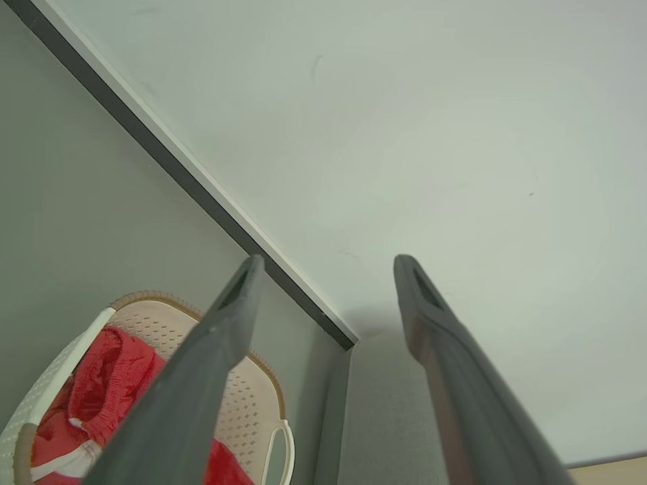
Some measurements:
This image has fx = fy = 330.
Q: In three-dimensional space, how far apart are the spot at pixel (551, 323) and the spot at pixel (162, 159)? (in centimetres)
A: Roughly 105.9 centimetres in a straight line.
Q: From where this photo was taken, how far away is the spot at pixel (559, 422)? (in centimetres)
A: Its depth is about 124.3 centimetres.
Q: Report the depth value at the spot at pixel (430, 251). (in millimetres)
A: 769 millimetres or so.
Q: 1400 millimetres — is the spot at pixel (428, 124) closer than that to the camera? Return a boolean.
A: True
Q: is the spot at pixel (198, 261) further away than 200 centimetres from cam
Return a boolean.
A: False
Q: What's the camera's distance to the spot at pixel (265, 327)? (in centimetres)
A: 75.5 centimetres from the camera.
